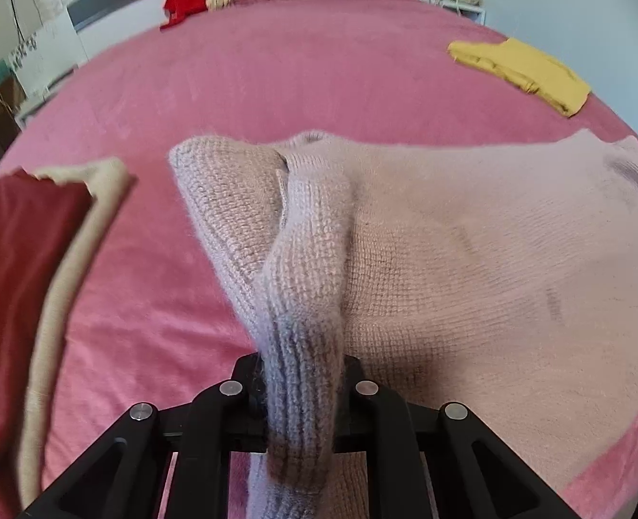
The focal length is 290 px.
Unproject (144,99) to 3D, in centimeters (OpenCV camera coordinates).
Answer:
(-28.7, -26.9, 38.2)

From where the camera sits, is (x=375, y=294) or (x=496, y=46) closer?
(x=375, y=294)

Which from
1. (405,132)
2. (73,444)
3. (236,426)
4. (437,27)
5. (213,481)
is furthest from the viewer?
(437,27)

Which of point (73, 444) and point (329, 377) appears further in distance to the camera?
point (73, 444)

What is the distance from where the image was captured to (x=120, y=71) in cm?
54.2

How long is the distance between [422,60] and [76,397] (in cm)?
58.7

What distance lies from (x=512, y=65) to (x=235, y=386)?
23.41 inches

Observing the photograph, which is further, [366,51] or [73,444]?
[366,51]

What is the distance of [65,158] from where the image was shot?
317mm

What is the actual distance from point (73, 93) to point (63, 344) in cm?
86.0

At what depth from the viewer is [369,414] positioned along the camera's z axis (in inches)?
2.83

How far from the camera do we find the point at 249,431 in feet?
0.223

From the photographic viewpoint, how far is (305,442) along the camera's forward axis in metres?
0.071

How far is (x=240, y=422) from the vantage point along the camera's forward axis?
71mm

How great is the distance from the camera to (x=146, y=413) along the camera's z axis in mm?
63

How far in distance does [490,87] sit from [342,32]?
33.5 cm

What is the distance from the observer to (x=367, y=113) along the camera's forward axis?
28.7 centimetres

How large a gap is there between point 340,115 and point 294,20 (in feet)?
1.819

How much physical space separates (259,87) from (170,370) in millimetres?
354

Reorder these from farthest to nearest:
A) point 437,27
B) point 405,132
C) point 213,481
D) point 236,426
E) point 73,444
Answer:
point 437,27, point 405,132, point 73,444, point 236,426, point 213,481

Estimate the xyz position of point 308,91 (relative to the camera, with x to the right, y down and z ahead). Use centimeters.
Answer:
(-0.9, -20.6, 32.4)

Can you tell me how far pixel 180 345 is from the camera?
149 millimetres

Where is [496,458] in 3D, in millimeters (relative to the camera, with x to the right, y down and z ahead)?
(43, 47, 49)
